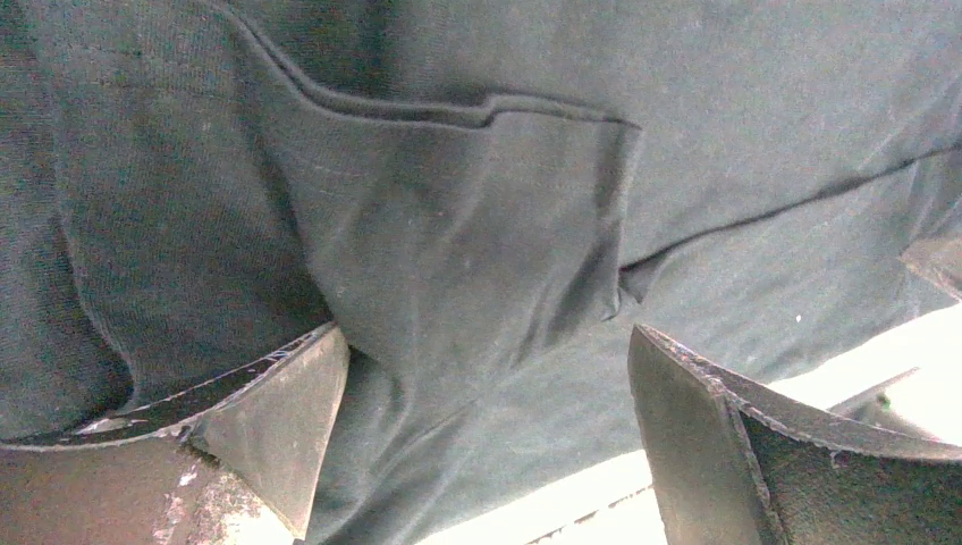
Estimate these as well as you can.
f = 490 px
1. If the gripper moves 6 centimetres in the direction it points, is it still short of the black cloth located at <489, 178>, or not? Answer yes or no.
no
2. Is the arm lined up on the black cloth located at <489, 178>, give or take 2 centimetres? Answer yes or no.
no
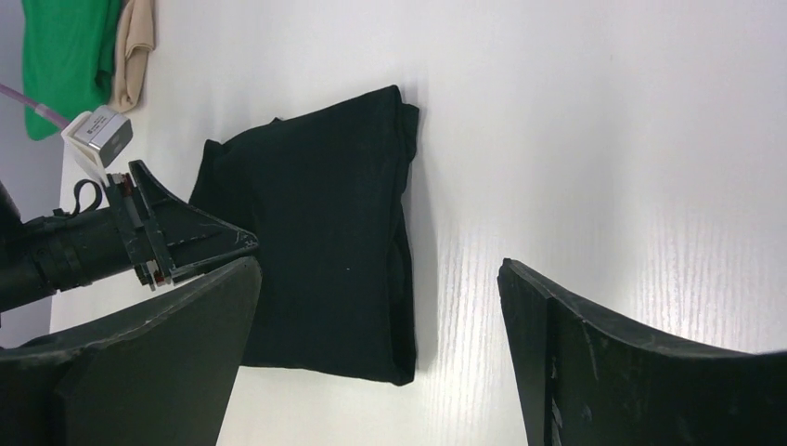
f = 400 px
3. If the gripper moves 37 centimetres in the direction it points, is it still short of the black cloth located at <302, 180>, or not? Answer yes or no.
no
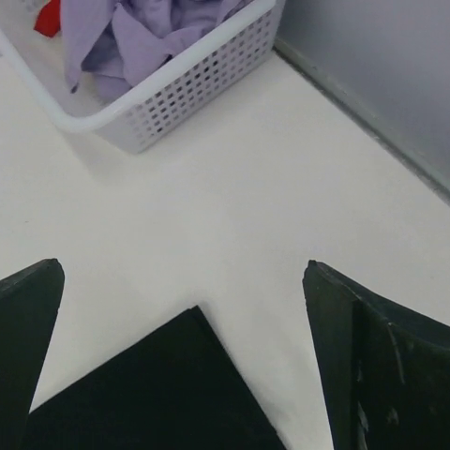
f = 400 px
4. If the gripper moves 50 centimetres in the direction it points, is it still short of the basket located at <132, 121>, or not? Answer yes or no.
no
